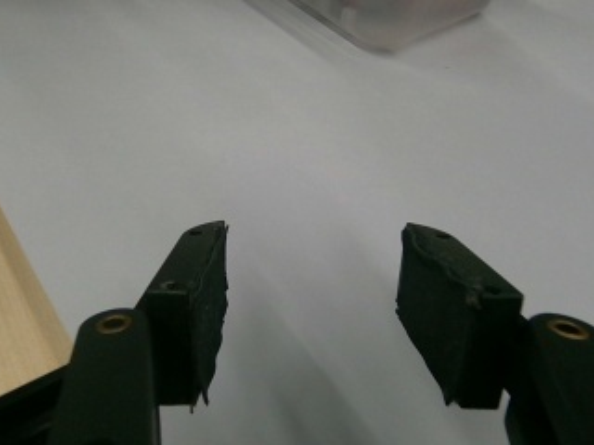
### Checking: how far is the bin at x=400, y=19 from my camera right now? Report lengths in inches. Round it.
10 in

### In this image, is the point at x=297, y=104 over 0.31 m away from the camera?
No

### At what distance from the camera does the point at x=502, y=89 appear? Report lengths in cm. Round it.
25 cm

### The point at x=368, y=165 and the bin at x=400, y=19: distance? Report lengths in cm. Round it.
12 cm

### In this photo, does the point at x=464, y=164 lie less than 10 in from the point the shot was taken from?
Yes

